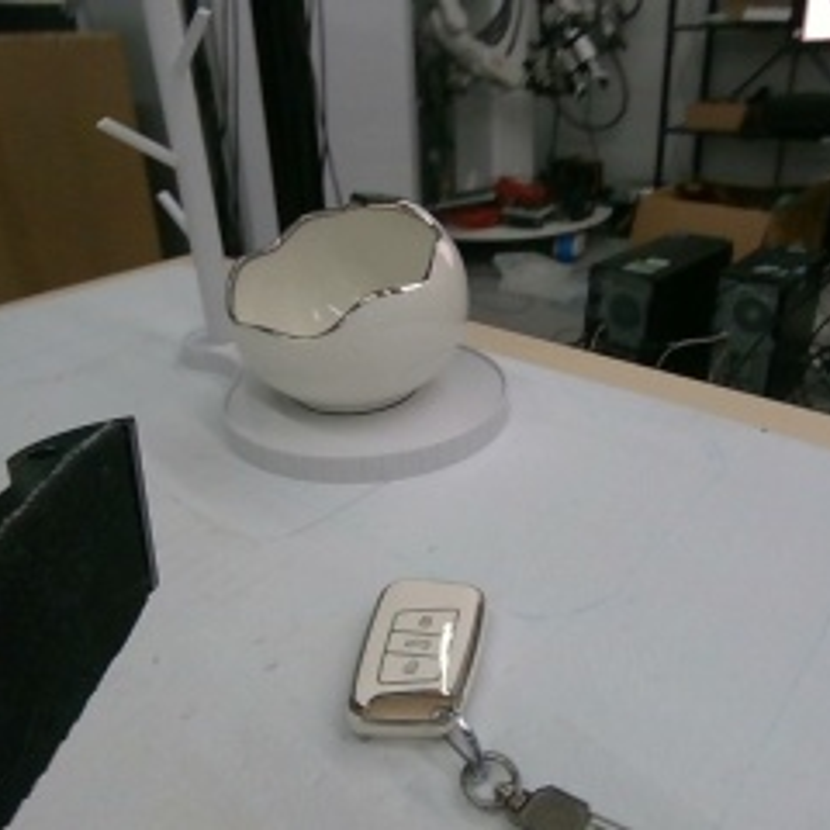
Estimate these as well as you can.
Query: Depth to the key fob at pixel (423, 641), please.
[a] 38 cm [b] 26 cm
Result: b
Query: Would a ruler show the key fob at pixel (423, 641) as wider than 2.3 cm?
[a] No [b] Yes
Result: b
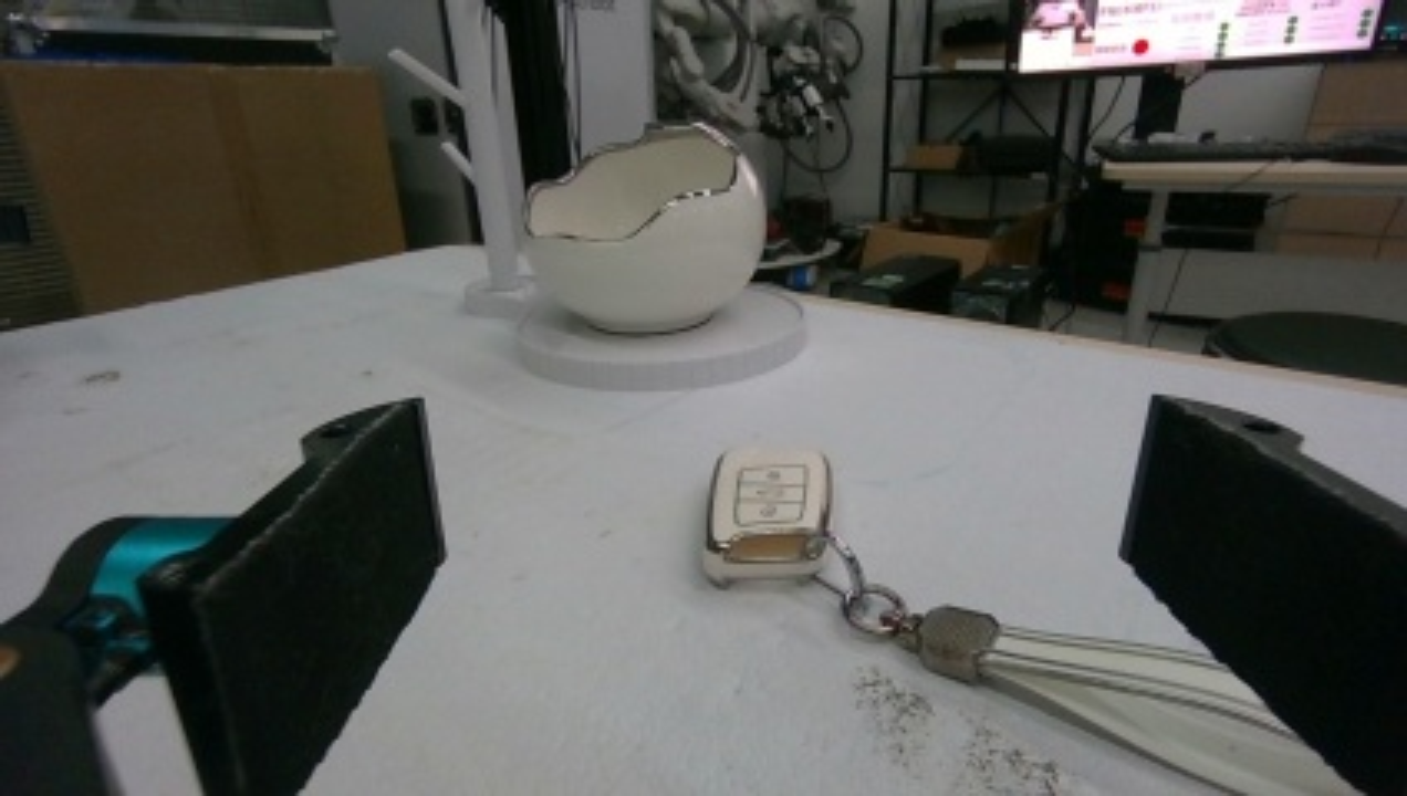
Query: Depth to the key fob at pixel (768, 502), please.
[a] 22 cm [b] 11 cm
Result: a
